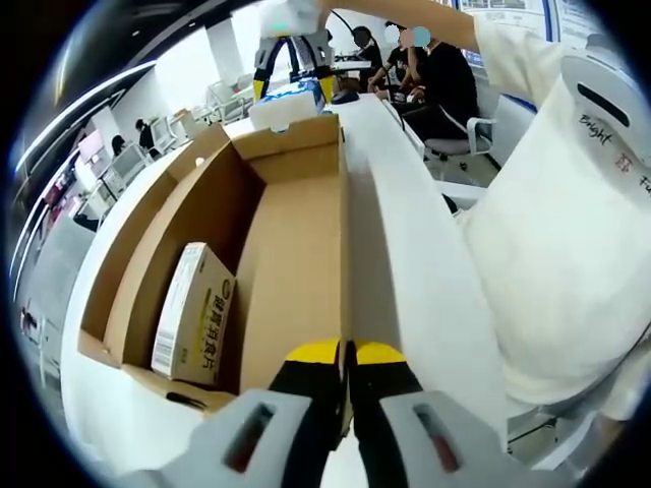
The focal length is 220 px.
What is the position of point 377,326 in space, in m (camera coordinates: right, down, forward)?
(0.030, 0.065, 0.166)

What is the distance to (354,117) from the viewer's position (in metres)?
0.446

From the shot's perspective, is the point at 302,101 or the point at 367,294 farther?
the point at 302,101

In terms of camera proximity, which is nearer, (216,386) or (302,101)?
(216,386)

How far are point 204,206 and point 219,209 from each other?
0.026 m

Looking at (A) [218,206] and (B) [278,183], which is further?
(B) [278,183]

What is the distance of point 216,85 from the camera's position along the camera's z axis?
1.618m

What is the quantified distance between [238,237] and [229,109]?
2.655 m

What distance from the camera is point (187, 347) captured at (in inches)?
4.61

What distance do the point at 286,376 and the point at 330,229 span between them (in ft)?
0.581

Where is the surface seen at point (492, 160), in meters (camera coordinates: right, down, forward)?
(1.294, -0.741, 1.375)

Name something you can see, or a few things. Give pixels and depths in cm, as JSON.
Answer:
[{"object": "small labelled carton", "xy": [193, 310], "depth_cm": 13.4}]

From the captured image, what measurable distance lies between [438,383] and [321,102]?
0.374 m

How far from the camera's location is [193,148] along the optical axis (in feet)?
0.805

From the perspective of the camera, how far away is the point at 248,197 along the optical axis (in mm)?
282

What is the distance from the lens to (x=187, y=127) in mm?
2627

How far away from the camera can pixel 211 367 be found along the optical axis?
13.9 centimetres

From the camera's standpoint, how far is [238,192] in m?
0.259
